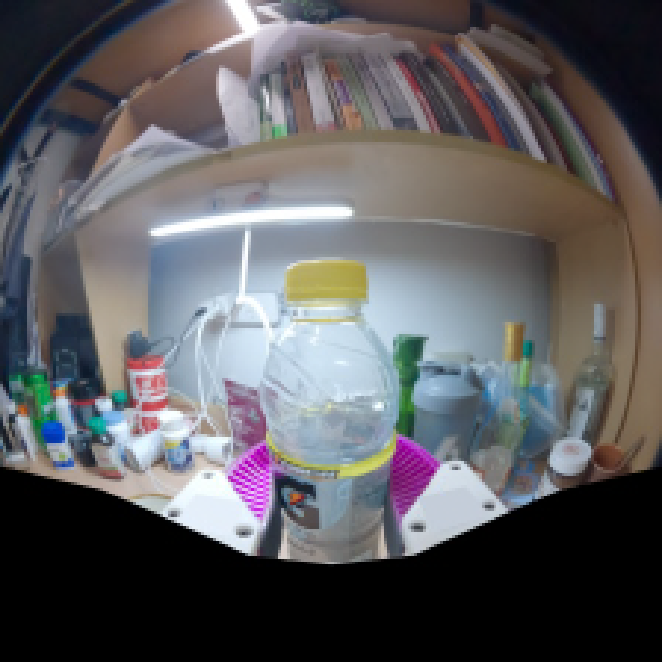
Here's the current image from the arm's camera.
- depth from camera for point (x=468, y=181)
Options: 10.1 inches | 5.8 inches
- 10.1 inches
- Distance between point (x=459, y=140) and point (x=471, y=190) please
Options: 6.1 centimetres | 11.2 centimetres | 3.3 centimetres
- 11.2 centimetres
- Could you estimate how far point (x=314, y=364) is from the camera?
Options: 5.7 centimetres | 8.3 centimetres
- 8.3 centimetres
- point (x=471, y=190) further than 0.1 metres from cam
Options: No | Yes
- Yes
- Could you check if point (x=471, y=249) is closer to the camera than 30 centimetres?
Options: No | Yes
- No
